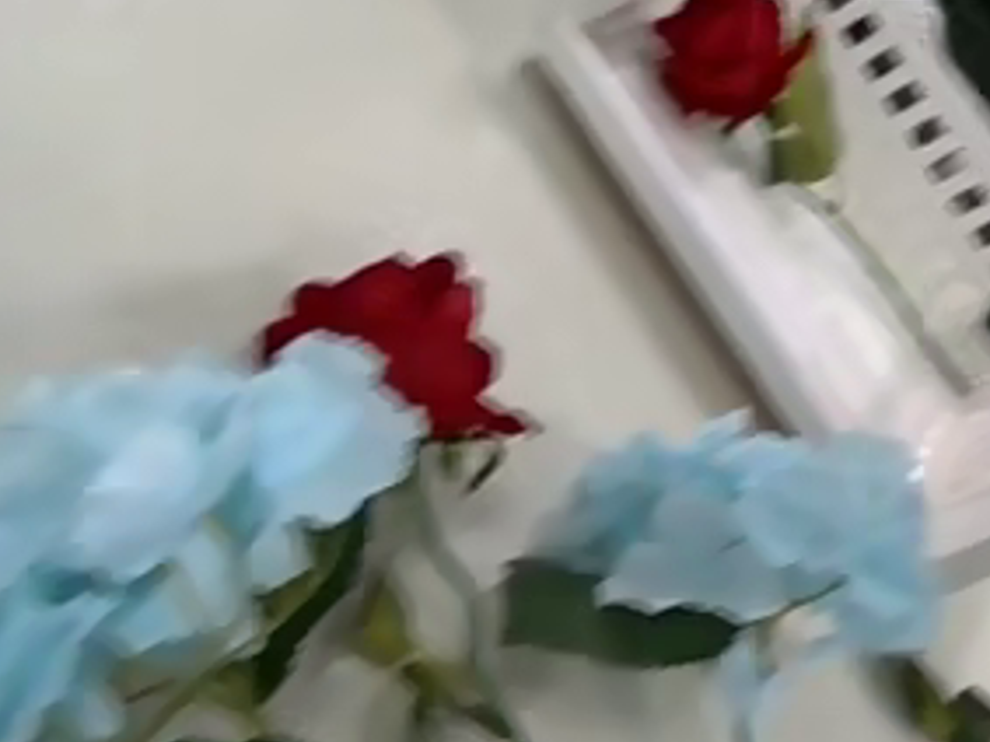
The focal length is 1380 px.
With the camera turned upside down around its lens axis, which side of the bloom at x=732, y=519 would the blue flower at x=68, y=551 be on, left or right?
right

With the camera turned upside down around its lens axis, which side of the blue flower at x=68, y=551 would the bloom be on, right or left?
left

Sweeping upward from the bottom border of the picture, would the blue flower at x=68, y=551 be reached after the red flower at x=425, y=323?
no

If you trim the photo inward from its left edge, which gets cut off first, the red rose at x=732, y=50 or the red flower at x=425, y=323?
the red flower

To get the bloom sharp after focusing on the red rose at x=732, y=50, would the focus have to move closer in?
yes

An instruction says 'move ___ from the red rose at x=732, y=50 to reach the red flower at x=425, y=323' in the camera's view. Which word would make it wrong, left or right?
right

